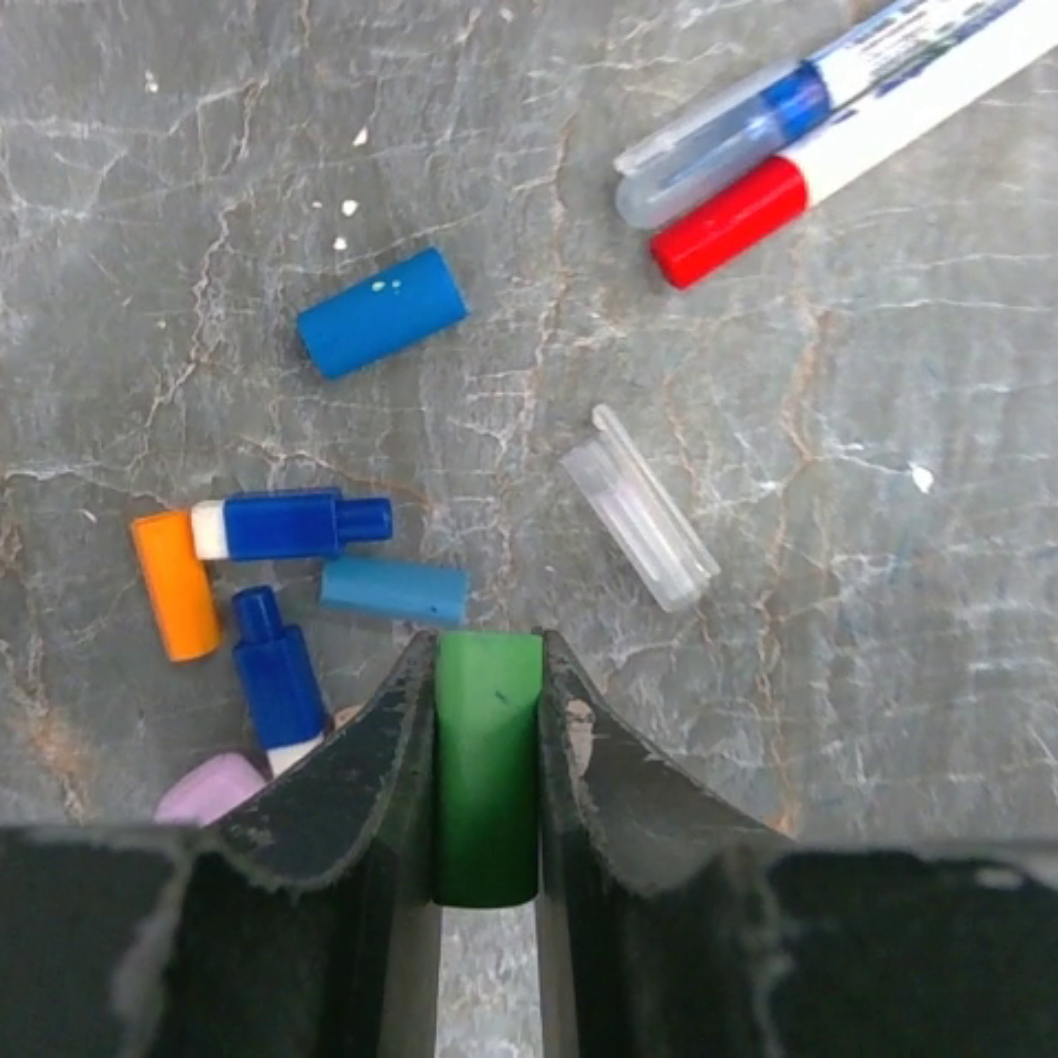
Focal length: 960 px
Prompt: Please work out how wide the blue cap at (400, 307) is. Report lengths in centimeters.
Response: Somewhere near 1.5 cm.

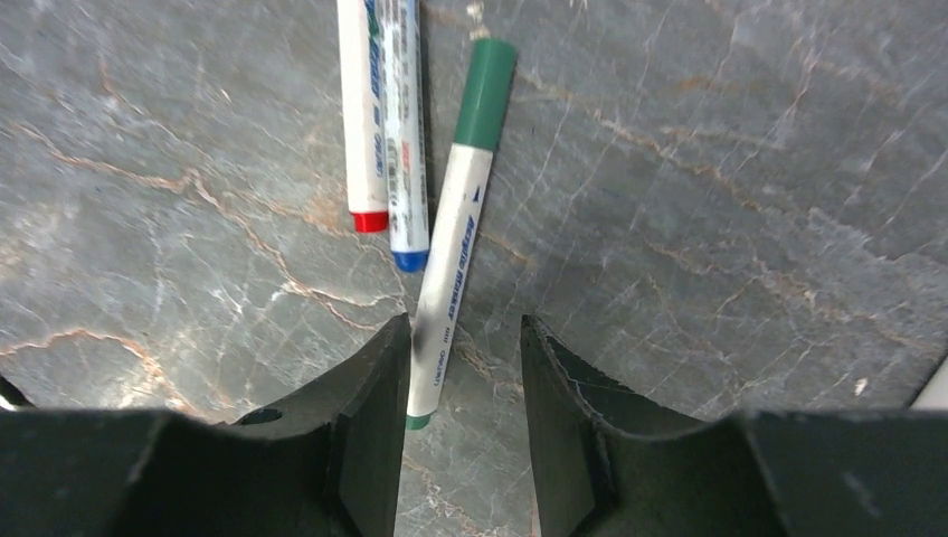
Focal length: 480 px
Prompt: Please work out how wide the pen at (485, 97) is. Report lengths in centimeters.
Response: Somewhere near 1.2 cm.

